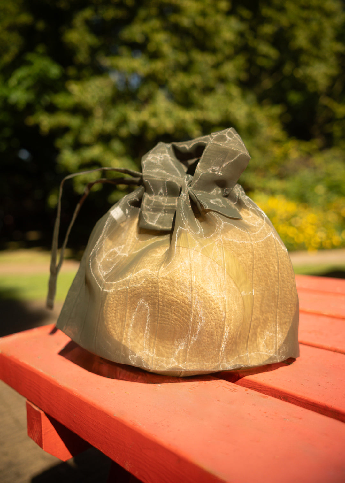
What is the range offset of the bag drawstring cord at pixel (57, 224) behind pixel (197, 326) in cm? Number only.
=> 14.8
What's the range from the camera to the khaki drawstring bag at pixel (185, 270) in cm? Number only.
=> 46.9
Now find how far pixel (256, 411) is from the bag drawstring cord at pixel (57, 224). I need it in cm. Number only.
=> 34.1
